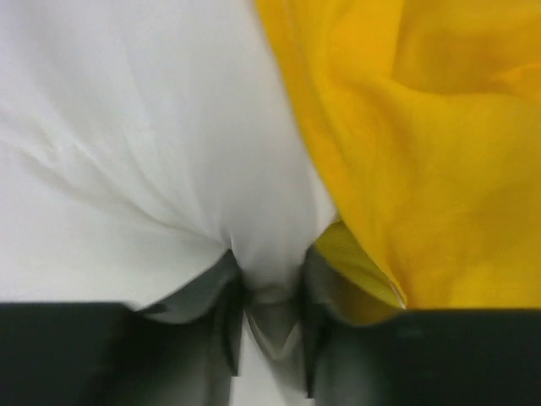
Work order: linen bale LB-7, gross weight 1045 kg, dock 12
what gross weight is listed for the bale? The listed gross weight is 1045 kg.
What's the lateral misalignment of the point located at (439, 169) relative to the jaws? Right 0.071 m
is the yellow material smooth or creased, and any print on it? It's creased with soft folds, and no print is visible on it.
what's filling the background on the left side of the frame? The left side is filled with white, slightly wrinkled fabric.
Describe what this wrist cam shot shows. A close-up of two dark gripper fingers at the bottom edge with bunched white cloth between them, and a piece of yellow cloth on the right.
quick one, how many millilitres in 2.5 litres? There are 2500 millilitres in 2.5 litres.
